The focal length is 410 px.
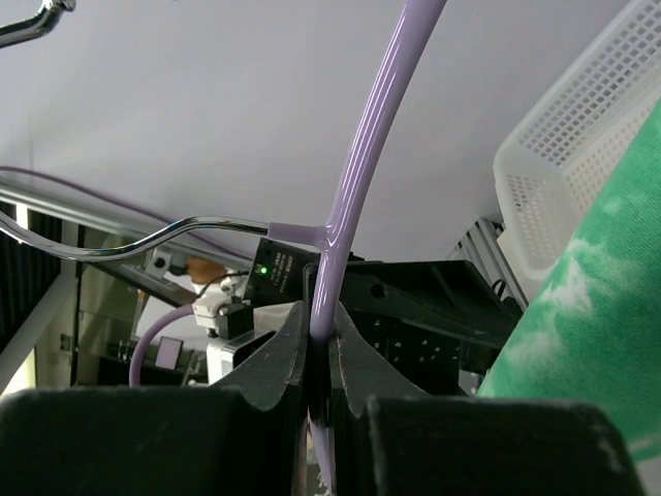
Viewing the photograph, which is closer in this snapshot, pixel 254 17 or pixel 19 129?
pixel 254 17

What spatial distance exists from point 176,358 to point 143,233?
129.75 inches

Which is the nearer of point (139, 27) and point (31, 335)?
point (139, 27)

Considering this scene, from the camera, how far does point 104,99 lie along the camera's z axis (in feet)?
2.19

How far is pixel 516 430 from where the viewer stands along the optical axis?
0.03 metres

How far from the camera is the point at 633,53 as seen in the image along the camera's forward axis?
517 mm

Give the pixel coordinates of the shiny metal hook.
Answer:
(207, 225)

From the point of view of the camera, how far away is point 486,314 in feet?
0.66

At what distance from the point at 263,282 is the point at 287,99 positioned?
0.46m

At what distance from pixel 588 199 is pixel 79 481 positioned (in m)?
0.69

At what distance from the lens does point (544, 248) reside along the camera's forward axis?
552 millimetres

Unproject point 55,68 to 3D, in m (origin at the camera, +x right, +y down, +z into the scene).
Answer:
(-0.437, -0.290, 0.635)

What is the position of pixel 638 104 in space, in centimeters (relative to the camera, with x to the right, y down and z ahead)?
(42.1, -20.0, 54.6)

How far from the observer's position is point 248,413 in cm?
3.4

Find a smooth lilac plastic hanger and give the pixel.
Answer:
(364, 134)

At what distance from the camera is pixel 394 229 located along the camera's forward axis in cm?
84.9

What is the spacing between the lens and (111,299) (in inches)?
191.91

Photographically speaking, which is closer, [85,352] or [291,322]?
[291,322]

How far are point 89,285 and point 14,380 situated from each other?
1.25 metres
